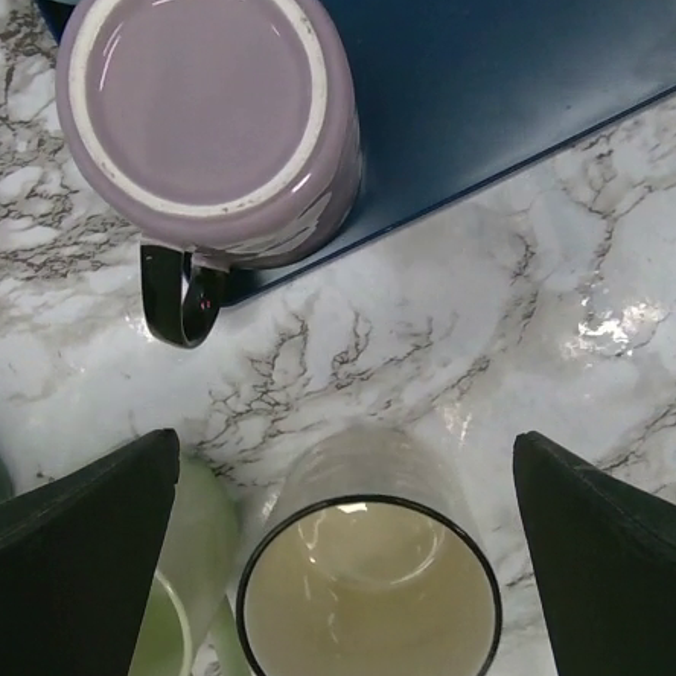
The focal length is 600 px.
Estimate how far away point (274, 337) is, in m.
0.266
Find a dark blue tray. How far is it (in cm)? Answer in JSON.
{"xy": [475, 86], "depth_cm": 24.2}
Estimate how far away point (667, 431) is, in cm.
27.1
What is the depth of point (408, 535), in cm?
27.8
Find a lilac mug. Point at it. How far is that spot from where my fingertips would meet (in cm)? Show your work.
Where the fingertips would meet: at (343, 443), depth ≈ 14.9 cm
Lilac mug: at (207, 105), depth ≈ 16.3 cm
Ahead = object depth - fingertip depth = 16.3 - 14.9 = 1.4 cm
Right of the fingertips ≈ -3.8 cm
Down from the fingertips ≈ -9.1 cm
Total distance = √(ahead² + right² + down²) = √(1.4² + (-3.8)² + (-9.1)²) = 10.0 cm
